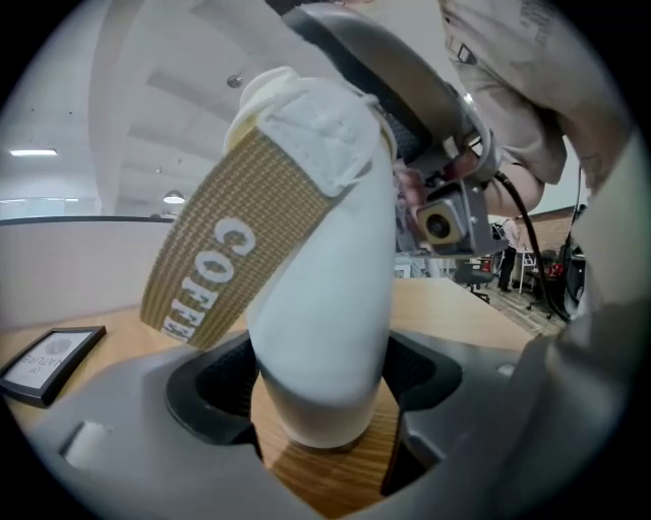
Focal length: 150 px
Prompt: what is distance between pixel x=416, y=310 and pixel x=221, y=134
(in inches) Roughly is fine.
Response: Looks like 185 in.

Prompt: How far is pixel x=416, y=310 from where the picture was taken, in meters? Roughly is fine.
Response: Roughly 0.26 m.

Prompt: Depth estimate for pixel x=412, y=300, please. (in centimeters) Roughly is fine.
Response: Maybe 32 cm.

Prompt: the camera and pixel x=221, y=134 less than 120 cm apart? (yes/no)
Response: No.

